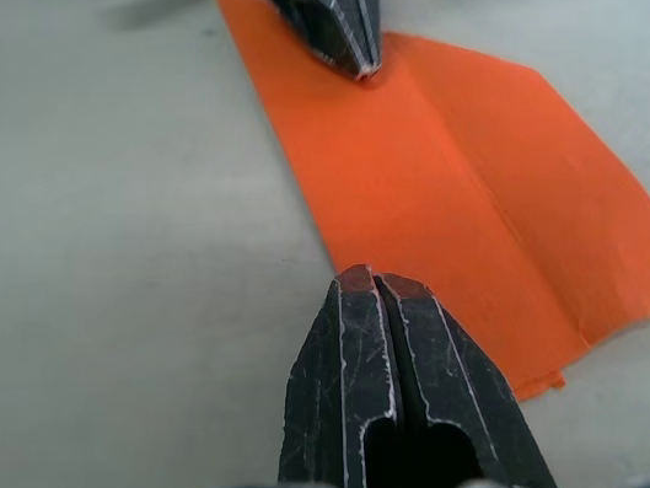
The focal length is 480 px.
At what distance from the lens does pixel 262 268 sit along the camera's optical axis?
0.103 meters

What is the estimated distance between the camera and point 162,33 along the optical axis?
13.5 centimetres

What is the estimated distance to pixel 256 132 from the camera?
0.399 feet

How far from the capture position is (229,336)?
0.096 meters

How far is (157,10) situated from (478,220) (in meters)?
0.109

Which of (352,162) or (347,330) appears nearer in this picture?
(347,330)

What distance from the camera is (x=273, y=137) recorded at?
122mm

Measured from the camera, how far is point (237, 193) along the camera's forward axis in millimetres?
112

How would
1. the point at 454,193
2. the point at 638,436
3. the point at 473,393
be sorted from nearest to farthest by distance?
the point at 473,393, the point at 638,436, the point at 454,193

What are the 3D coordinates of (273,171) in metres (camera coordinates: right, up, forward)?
(-0.012, 0.017, 0.116)

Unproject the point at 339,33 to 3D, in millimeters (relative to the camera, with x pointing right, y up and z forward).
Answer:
(4, 56, 125)

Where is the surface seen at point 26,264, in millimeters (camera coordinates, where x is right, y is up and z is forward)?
(-62, -4, 102)

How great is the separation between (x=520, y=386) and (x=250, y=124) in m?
0.087

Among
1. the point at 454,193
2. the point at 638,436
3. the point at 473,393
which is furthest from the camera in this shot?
the point at 454,193

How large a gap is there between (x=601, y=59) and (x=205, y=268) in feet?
0.394

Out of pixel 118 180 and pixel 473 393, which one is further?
pixel 118 180

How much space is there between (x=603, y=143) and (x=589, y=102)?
0.044 ft

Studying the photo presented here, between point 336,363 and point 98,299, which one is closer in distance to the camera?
point 336,363

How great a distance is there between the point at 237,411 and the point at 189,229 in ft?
0.133

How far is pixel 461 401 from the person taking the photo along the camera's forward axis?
6.1cm

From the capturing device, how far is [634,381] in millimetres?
93

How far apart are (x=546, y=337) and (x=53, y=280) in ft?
0.337

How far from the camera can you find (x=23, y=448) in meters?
0.086
